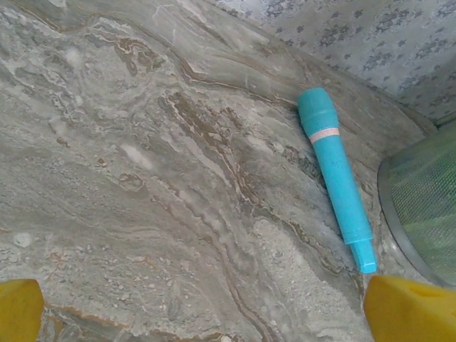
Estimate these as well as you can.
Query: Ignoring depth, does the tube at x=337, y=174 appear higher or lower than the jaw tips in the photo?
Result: Higher
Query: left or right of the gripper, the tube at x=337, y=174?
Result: Right
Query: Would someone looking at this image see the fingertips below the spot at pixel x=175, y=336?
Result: No
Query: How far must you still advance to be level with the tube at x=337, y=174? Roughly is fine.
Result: 29 cm
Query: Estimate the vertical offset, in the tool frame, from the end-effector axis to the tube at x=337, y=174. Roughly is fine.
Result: 10 cm down
